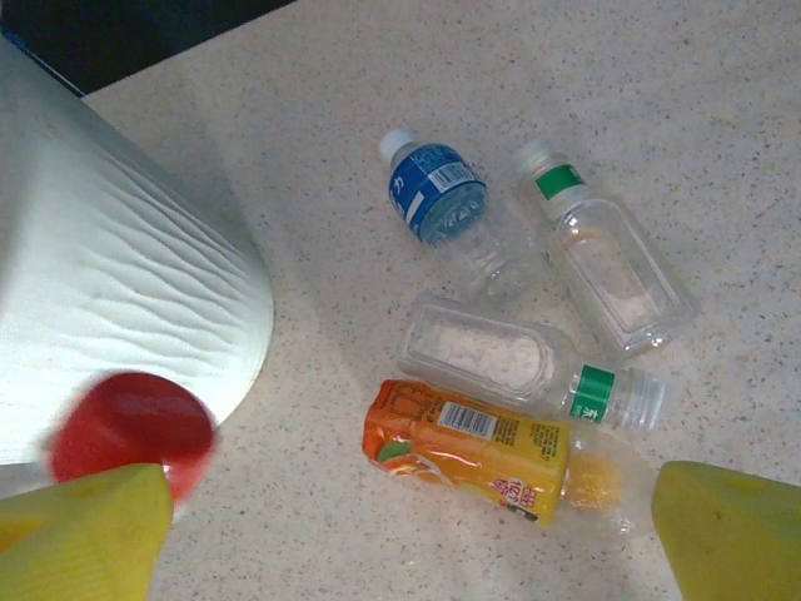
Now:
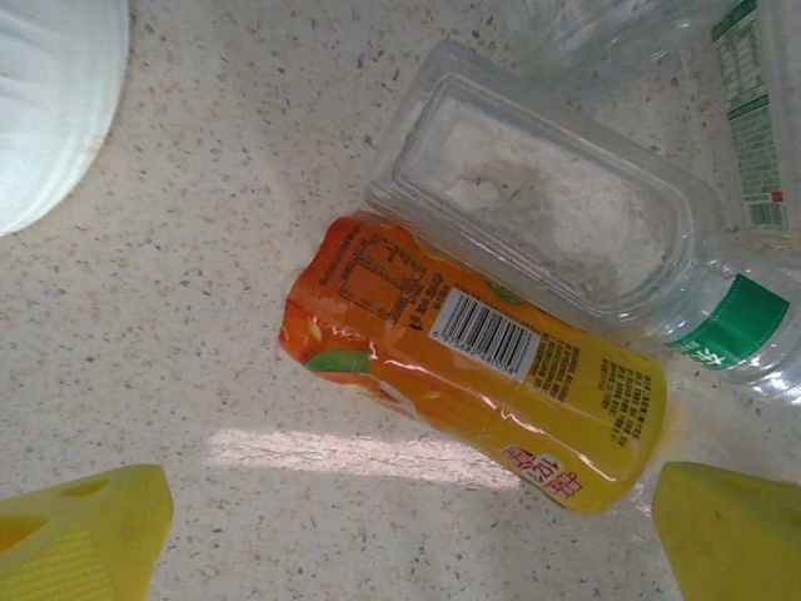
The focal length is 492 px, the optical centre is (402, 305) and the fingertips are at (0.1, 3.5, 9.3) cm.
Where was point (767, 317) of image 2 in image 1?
[605, 384]
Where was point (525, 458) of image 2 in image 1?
[503, 485]
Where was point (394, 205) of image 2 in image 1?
[412, 366]
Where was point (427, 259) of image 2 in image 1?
[433, 392]
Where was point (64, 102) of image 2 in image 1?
[246, 353]
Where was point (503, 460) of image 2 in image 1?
[492, 492]
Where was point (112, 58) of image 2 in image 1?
[266, 332]
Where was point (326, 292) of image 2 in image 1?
[383, 411]
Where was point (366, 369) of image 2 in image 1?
[409, 451]
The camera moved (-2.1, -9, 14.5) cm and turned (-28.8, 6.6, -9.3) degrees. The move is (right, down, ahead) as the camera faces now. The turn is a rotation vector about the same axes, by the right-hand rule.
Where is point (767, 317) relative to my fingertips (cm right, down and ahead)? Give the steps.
Match in image 1: (605, 384)
Lens distortion: small
With the camera's turn undone = (605, 384) rotated by (28.8, -6.6, 9.3) degrees = (551, 160)
Parallax in x = 551 - 767 = -216 px
Pixels from centre = 551 - 402 = 149 px
Depth = (focal length · move right - pixels from centre · move ahead) / parallax = (492 · (-2.1) - 149 · 14.5) / (-216) = (-1033.2 - 2160.5) / (-216) = -3193.7 / (-216) = 14.8 cm
Right of the camera ≈ 11.2 cm
Down from the camera ≈ 0.4 cm
Offset = (right, down, depth) - fingertips = (11.2, 0.4, 14.8) - (0.1, 3.5, 9.3) = (11.1, -3.1, 5.5) cm
If I closed now, would that point be between the fingertips? no
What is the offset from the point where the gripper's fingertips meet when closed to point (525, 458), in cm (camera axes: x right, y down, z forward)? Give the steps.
Match in image 1: (503, 485)
Lens distortion: small
With the camera's turn undone = (503, 485) rotated by (28.8, -6.6, 9.3) degrees = (432, 238)
Parallax in y = 238 - 458 = -220 px
Pixels from centre = 238 - 305 = -67 px
Depth = (focal length · move down - pixels from centre · move ahead) / parallax = (492 · (-9) - (-67) · 14.5) / (-220) = (-4428 - (-971.5)) / (-220) = -3456.5 / (-220) = 15.7 cm
Right of the camera = (x - centre x) · depth / focal length = (525 - 402) · 15.7 / 492 = 3.9 cm
Down from the camera = (y - centre y) · depth / focal length = (458 - 305) · 15.7 / 492 = 4.9 cm
Offset = (right, down, depth) - fingertips = (3.9, 4.9, 15.7) - (0.1, 3.5, 9.3) = (3.8, 1.4, 6.4) cm
If I closed now, would that point be between the fingertips? no
